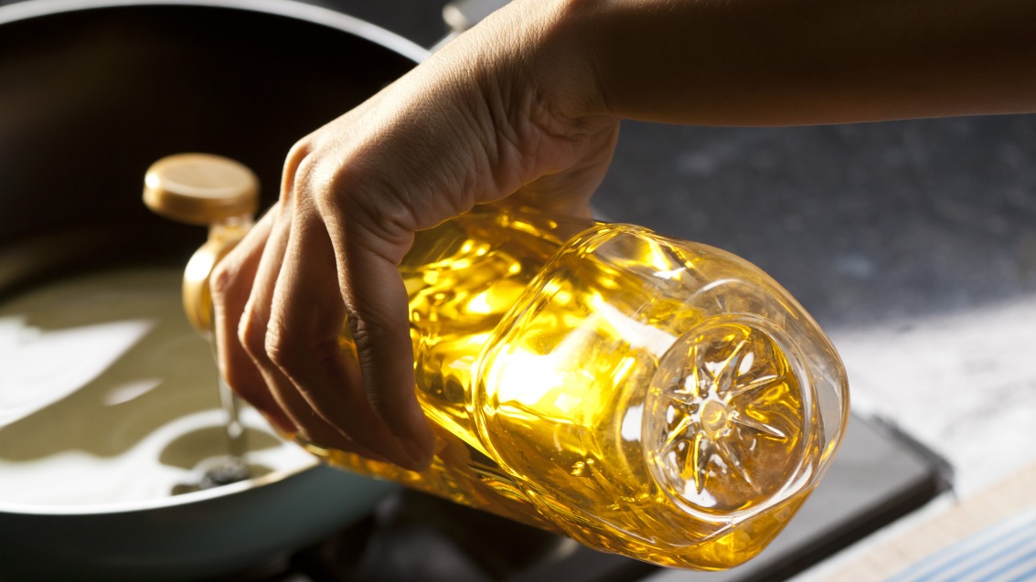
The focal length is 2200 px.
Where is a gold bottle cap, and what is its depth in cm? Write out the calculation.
Position in the image: (199, 188)
Endpoints: (143, 185), (258, 192)
Apparent size = sqrt((258 - 143)^2 + (192 - 185)^2) = 115 px
Physical size ≈ 3.9 cm
Depth = focal length * physical size / apparent size = 2200 * 3.9 / 115 = 74.6 cm
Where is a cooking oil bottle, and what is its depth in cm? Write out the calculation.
Position in the image: (605, 385)
Endpoints: (154, 203), (827, 460)
Apparent size = sqrt((827 - 154)^2 + (460 - 203)^2) = 720 px
Physical size ≈ 20.6 cm
Depth = focal length * physical size / apparent size = 2200 * 20.6 / 720 = 62.9 cm
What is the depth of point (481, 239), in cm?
67.9
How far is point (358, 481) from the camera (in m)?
0.703
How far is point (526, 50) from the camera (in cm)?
61.2
